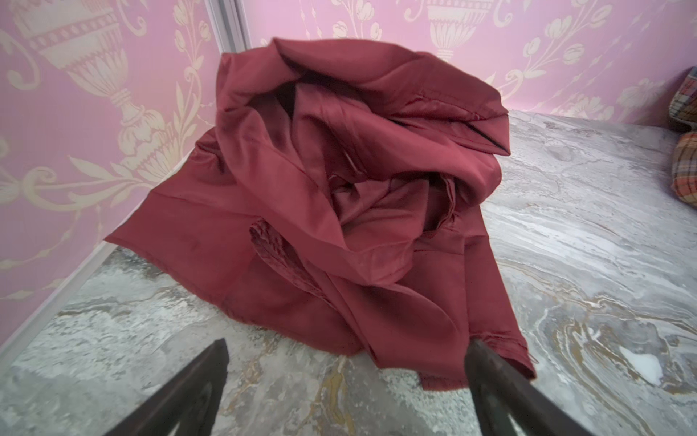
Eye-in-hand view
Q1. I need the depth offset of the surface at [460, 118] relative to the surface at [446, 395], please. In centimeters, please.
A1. 6 cm.

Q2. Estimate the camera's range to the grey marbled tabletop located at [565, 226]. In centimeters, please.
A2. 22 cm.

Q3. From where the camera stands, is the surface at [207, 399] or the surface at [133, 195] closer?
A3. The surface at [207, 399].

